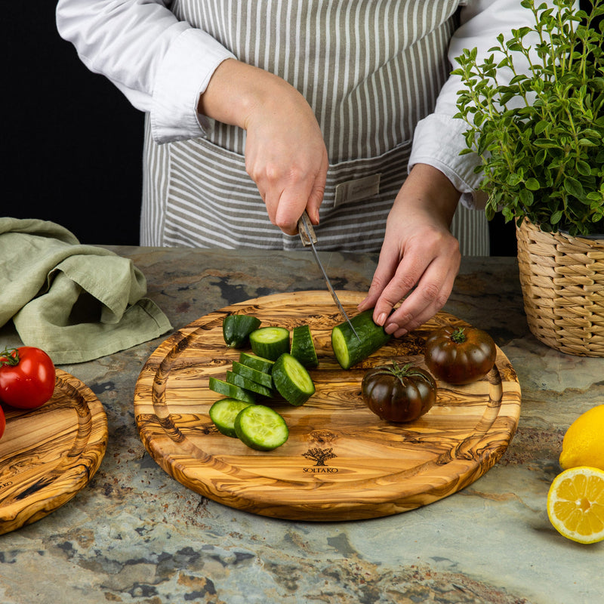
Operator: Would you mind estimating how wide the dark heirloom tomato at (399,392) is (millimetres)? Roughly is fine.
Robot: 66mm.
Operator: What's the actual width across the cucumber slice round at (261,427) (millimetres)? Roughly is fine.
Robot: 48mm.
Operator: 18mm: is the unsliced cucumber piece at (360,344) wider than that? Answer yes or no.
Robot: Yes.
Operator: How far would I have to move to get from the kitchen knife at (311,241) to the unsliced cucumber piece at (360,344) in a straight line (millimetres)? Roughly is fine.
Robot: 114mm.
Operator: Depth estimate for the cucumber slice round at (261,427), please. (Unit: millimetres) Roughly is fine.
Robot: 918mm.
